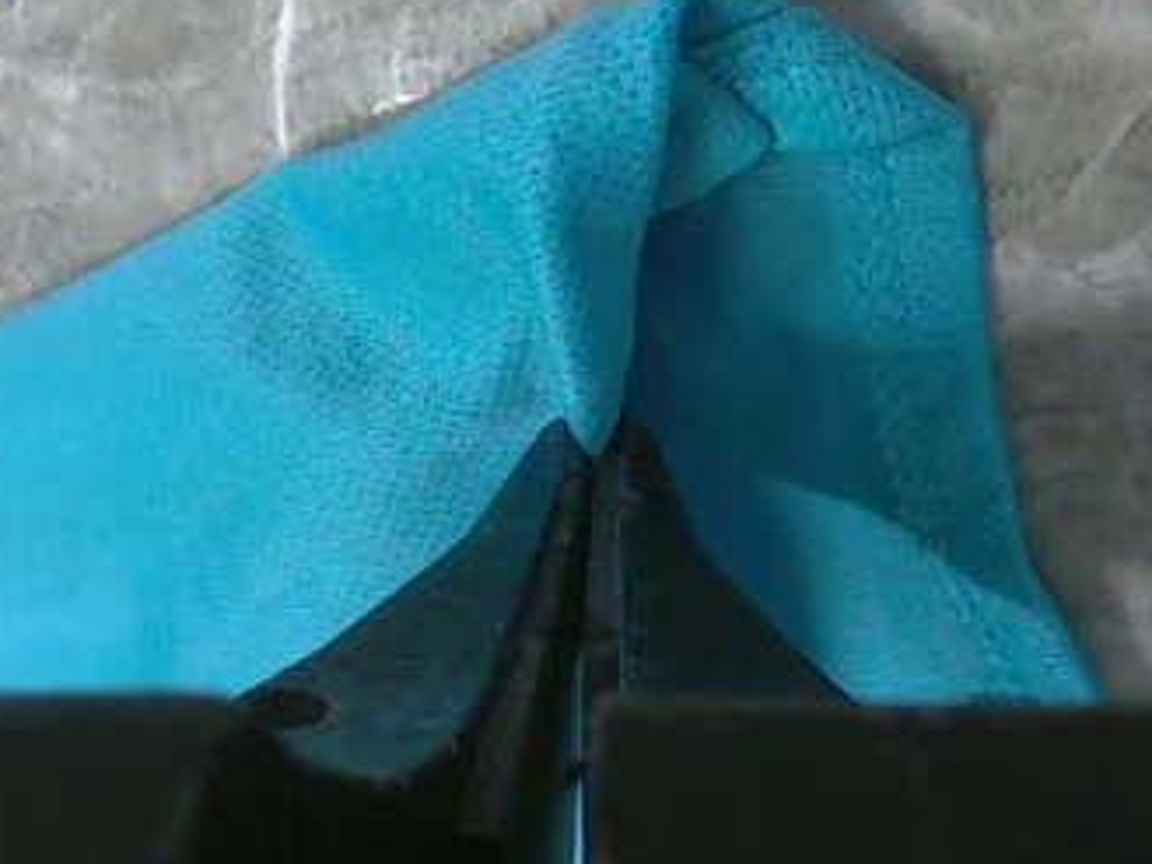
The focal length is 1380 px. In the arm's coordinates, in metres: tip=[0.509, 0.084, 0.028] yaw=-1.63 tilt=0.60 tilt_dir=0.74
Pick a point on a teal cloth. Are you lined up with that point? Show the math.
Teal cloth: pixel (695, 215)
Spot straight below the gripper: (645, 401)
Error right in the image: about 0.007 m
Error up in the image: about 0.026 m
Image right, in the arm's axes = (cos(yaw), sin(yaw)) = (cos(-1.63), sin(-1.63)) = (-0.059, -0.998)
Image up, in the arm's axes = (-sin(yaw), cos(yaw)) = (0.998, -0.059)
Move = error right * image right + error up * image up = 0.007 * (-0.059, -0.998) + 0.026 * (0.998, -0.059) = (0.026, -0.009) m
New position = tip + move = (0.509, 0.084) + (0.026, -0.009) = (0.535, 0.075) m
Distance to move = sqrt(0.026^2 + (-0.009)^2) = 0.028 m
Lined up (within 0.02 m)? 0.028 >= 0.02, so no
